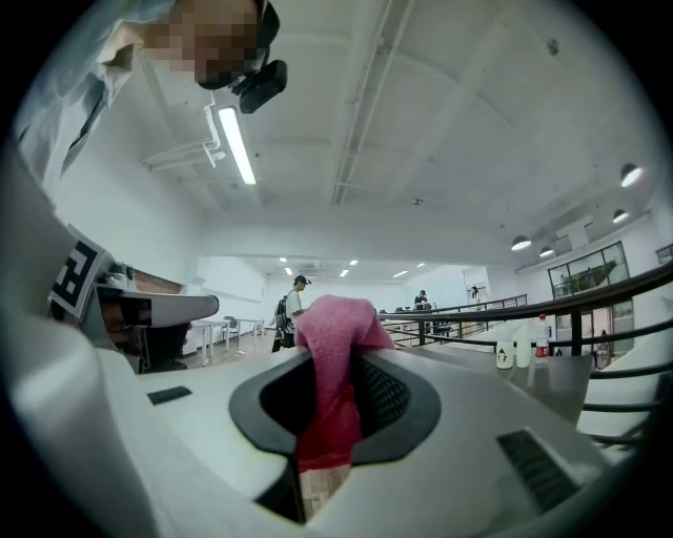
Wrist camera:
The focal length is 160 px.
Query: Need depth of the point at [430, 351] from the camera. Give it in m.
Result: 1.1 m
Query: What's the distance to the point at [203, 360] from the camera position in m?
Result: 2.1 m
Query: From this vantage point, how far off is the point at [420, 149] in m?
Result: 2.2 m
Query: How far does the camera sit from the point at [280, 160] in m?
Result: 2.3 m
